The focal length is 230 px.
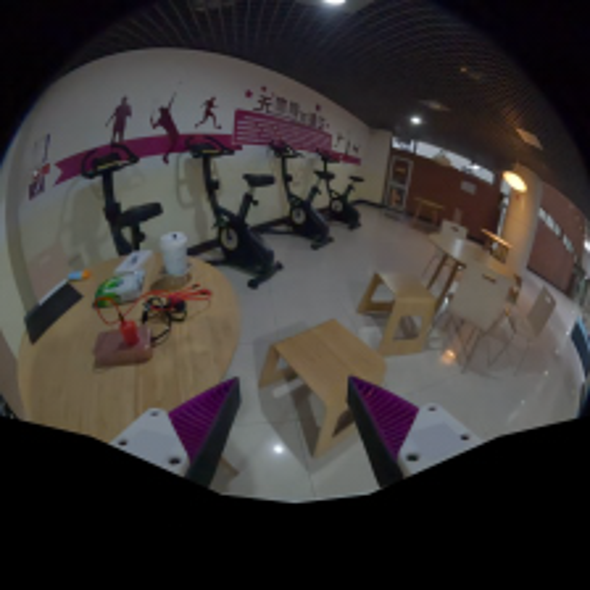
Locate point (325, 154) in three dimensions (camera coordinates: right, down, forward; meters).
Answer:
(0.573, -2.682, 3.807)

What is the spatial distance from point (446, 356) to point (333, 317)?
1.063 meters

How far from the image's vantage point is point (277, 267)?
2.430 metres

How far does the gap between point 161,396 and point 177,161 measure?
245.5 centimetres

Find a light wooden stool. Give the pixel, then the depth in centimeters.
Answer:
[312, 364], 88.9 centimeters

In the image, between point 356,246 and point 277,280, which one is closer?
point 277,280

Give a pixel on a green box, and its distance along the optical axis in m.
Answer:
(122, 280), 0.590 m

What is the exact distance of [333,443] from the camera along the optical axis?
0.976m

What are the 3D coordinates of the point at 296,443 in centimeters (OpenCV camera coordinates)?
(0.5, 77.1, 100.6)

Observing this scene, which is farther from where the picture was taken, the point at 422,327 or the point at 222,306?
the point at 422,327

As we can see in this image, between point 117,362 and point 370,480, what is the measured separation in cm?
119.4

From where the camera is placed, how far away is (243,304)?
192.9 centimetres

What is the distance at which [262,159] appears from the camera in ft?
9.493

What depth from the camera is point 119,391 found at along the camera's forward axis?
0.332 metres

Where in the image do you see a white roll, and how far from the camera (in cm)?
(175, 256), 62.1 cm

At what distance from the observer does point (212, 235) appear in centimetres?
277.4

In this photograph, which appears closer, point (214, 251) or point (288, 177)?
point (214, 251)

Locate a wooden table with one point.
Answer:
(67, 370)

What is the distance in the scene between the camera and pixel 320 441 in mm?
863

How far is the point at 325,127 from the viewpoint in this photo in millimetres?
3786

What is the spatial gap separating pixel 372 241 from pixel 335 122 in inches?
115.22
